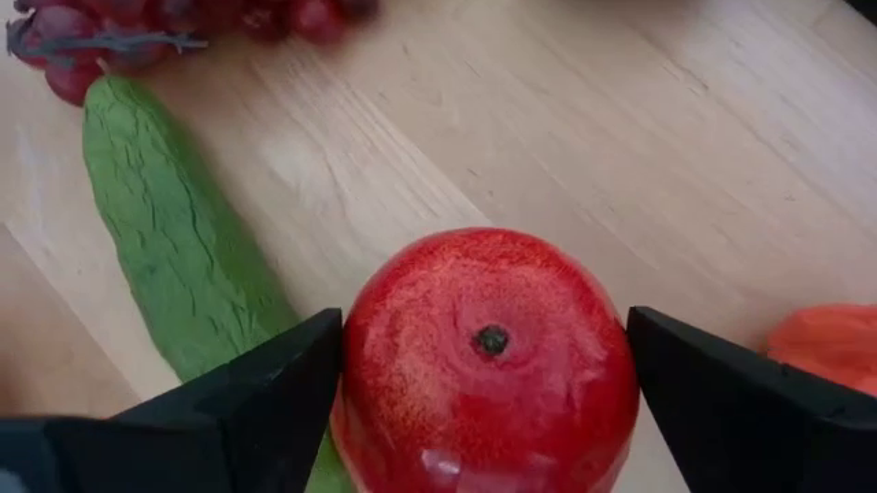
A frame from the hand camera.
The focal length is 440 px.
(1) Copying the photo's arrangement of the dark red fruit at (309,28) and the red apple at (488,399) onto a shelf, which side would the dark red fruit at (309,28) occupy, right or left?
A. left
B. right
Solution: A
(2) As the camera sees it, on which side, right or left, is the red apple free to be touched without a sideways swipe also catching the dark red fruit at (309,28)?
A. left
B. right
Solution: B
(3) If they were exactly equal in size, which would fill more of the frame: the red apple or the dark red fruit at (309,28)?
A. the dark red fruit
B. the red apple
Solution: B
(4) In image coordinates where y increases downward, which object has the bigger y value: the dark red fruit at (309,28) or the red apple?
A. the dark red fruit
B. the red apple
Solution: B
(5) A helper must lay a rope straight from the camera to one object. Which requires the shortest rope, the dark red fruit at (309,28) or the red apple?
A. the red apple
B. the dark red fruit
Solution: A
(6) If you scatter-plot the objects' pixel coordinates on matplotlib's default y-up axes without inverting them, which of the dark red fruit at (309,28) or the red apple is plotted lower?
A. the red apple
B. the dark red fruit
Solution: B
